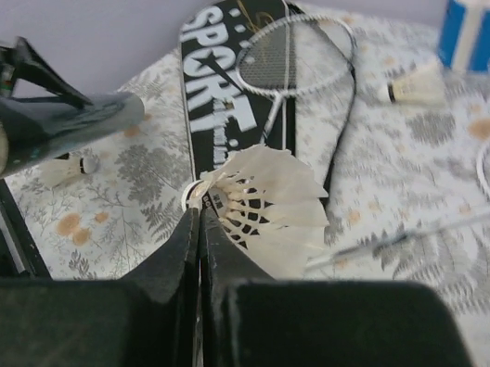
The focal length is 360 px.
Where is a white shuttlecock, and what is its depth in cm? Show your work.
Location: (57, 170)
Edges: (40, 177), (92, 158)
Size in the image = √((92 - 40)² + (177 - 158)²) = 55 px
Actual size ≈ 8.6 cm
Distance from the camera = focal length · actual size / size in the image = 360 · 8.6 / 55 = 56.3 cm
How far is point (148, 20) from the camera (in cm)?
81.0
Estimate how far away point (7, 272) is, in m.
0.508
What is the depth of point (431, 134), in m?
0.458
